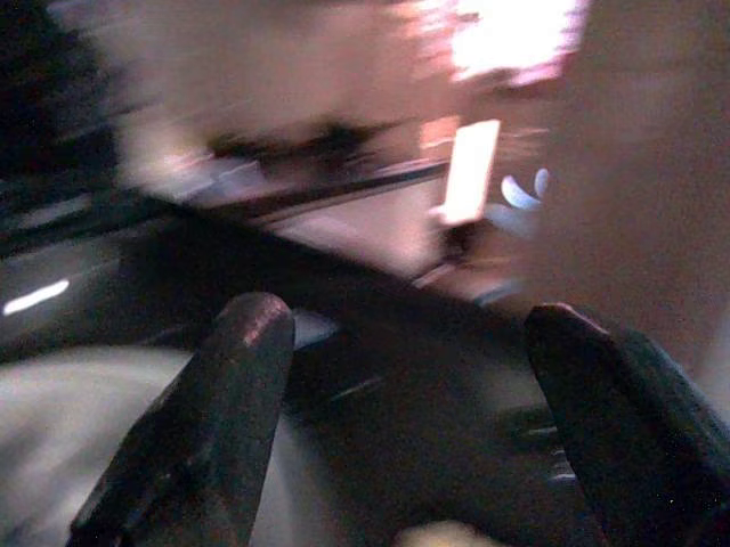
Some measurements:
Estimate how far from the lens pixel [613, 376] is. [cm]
Estimated at 7 cm.

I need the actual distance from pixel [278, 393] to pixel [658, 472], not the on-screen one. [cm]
Around 6 cm.

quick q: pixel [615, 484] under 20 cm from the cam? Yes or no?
yes

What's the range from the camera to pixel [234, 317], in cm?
About 8 cm.

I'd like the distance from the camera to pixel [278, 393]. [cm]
9 cm.

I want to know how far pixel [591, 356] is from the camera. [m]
Approximately 0.08 m.

